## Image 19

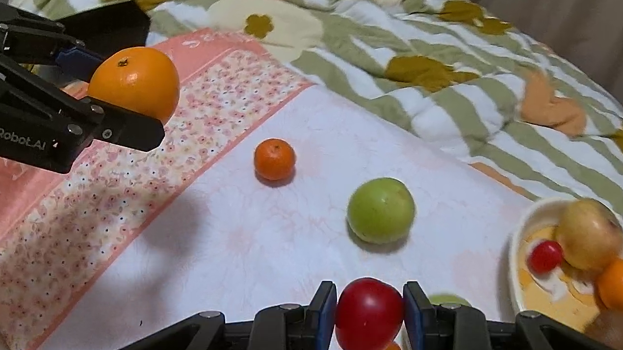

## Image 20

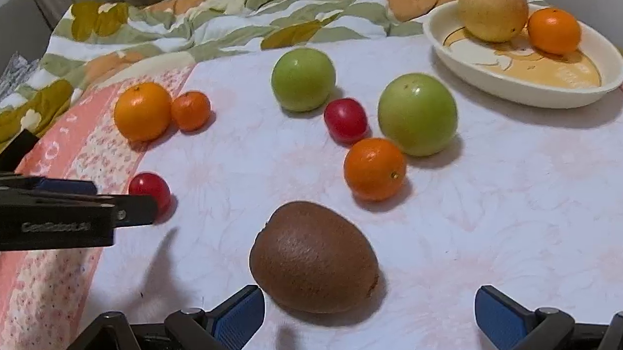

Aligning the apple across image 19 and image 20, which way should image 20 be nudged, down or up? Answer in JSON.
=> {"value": "down"}
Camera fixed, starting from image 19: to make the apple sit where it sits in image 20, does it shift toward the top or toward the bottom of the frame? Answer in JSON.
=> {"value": "toward the top"}
